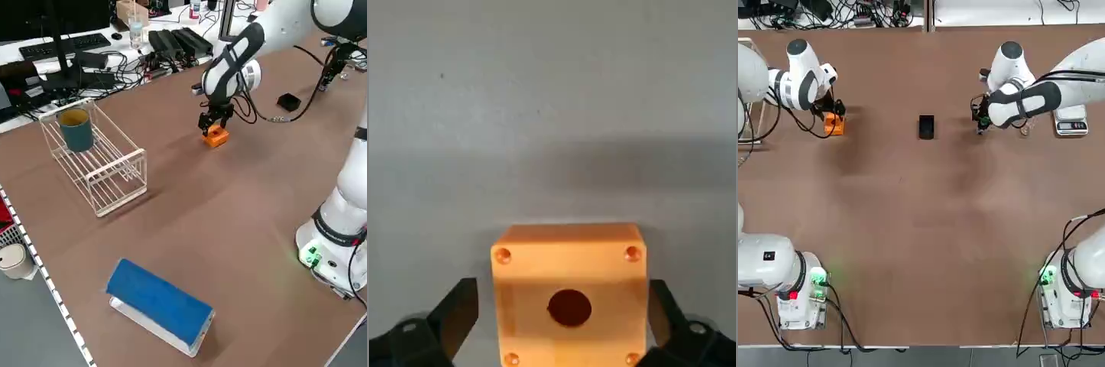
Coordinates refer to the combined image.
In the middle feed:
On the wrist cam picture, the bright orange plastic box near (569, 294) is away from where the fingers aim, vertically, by 5 mm down.
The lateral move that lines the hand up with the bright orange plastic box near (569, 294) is 3 mm right.
